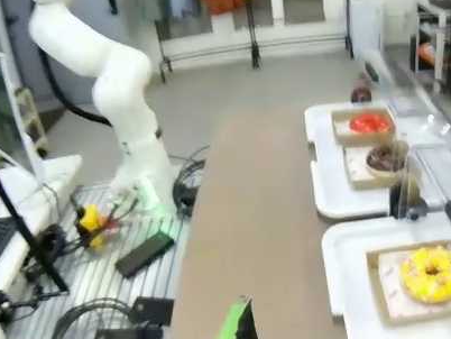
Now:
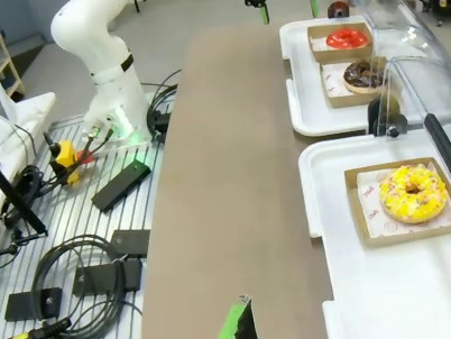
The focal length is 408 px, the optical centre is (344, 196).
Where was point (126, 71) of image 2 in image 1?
[156, 142]
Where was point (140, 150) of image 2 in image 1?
[165, 222]
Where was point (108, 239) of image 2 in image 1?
[130, 304]
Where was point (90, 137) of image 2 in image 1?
[115, 204]
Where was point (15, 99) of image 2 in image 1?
[41, 156]
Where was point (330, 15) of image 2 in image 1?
[353, 99]
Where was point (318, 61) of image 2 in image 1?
[341, 144]
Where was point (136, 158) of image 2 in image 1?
[160, 229]
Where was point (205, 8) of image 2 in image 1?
[230, 84]
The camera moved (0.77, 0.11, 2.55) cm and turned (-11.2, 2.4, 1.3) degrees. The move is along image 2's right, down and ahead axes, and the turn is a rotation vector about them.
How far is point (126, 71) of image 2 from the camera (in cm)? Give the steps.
Match in image 1: (156, 142)
Lens distortion: too large to triangulate
Estimated depth ≈ 85.5 cm
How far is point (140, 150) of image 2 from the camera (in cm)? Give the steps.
Match in image 1: (165, 222)
Lens distortion: too large to triangulate
Estimated depth ≈ 91.0 cm
